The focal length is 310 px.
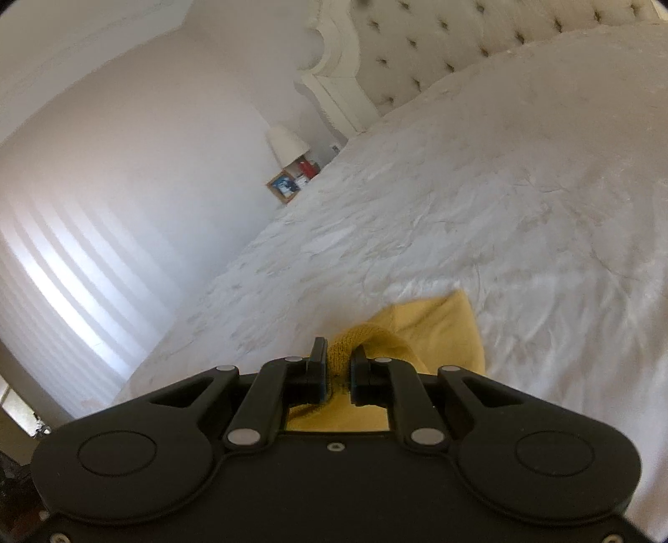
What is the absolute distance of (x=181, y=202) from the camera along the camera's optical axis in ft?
4.725

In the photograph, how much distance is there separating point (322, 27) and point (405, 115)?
1.914 feet

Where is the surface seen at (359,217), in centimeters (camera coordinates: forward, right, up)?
(64.0, 4.2, 13.1)

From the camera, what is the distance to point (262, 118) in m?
1.693

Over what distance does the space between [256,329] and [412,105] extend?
0.918 m

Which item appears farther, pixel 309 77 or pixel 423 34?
pixel 309 77

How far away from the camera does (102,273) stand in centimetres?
118.8

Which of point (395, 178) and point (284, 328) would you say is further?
point (395, 178)

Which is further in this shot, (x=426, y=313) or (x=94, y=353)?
(x=94, y=353)

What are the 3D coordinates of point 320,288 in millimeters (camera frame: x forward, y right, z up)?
(519, -32, -13)

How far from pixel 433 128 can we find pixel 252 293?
0.623 m

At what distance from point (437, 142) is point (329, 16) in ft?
2.766

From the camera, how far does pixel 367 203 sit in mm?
674

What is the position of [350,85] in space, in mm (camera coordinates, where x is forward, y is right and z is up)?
(1179, 46, 858)

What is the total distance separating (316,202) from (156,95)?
129.2 cm

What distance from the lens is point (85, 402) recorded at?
1242 millimetres

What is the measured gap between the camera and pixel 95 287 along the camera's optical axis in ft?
3.828

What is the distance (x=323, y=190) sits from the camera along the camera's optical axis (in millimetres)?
956

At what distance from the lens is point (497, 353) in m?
0.239

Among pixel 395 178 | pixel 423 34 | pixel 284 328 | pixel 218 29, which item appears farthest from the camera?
pixel 218 29

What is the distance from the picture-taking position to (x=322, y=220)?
76.2cm

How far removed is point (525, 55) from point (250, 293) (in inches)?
37.91

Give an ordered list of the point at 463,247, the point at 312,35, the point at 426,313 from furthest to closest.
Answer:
the point at 312,35
the point at 463,247
the point at 426,313
